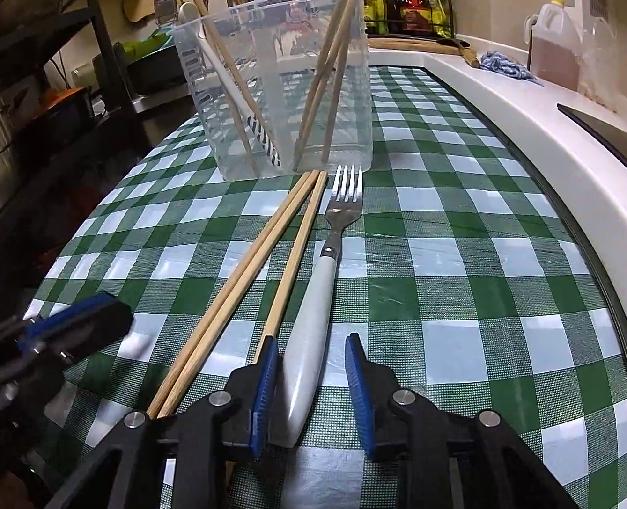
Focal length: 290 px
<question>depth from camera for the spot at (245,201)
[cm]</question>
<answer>Its depth is about 22.2cm.</answer>
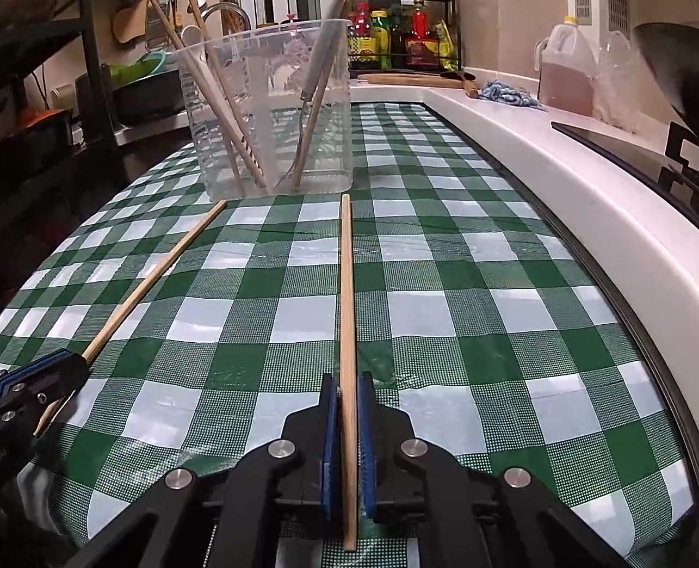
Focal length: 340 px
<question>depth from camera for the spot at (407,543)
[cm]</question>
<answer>Its depth is about 7.9cm.</answer>
